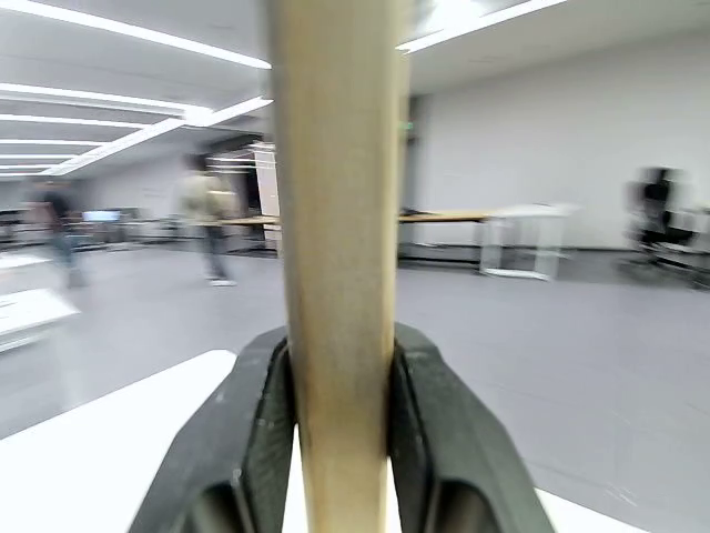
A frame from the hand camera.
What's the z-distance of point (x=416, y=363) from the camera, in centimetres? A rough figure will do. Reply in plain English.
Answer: Seen from the camera, point (x=416, y=363) lies at a depth of 7 centimetres.
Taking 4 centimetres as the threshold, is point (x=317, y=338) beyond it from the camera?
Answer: yes
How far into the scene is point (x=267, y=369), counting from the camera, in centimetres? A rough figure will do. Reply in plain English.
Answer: From where the picture was taken, point (x=267, y=369) is about 7 centimetres away.
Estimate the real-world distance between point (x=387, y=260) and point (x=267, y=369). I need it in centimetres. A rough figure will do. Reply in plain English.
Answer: The vector from point (x=387, y=260) to point (x=267, y=369) has a length of 3 centimetres.
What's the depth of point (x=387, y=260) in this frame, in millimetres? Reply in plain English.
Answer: Point (x=387, y=260) appears at a camera distance of 70 millimetres.
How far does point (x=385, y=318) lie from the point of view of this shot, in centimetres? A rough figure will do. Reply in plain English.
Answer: The depth of point (x=385, y=318) is 7 centimetres.
